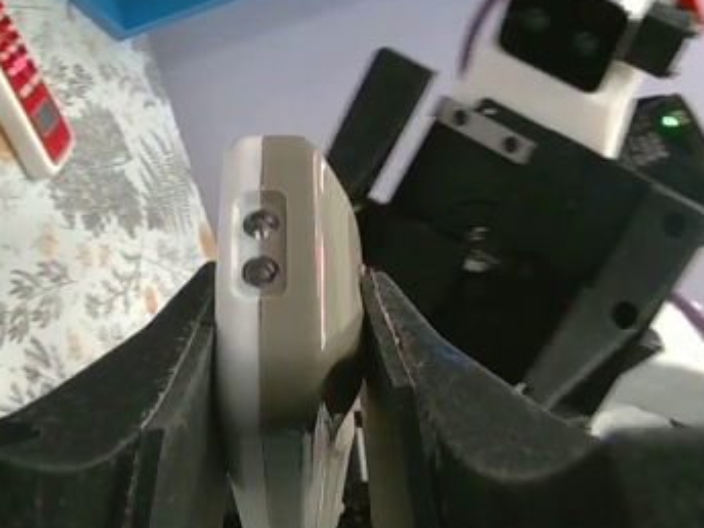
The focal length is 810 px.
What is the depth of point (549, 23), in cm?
26.4
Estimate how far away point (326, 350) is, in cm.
10.8
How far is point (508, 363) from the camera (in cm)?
27.0
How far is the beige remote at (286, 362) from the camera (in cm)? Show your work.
Real size ≈ 2.0 cm
Opposite edges: (215, 362), (353, 362)
Size in pixels = 353 - 215 = 138 px
Depth = focal length * real size / size in pixels = 810 * 2.0 / 138 = 11.7 cm
